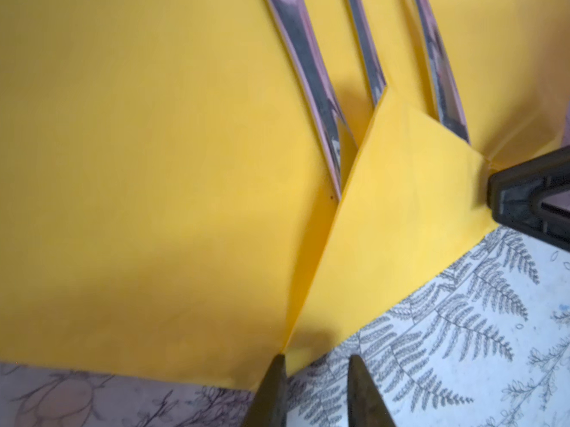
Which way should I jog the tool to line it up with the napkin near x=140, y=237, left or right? left
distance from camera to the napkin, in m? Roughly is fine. approx. 0.08 m
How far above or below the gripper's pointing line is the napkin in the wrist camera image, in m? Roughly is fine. up: 0.04 m
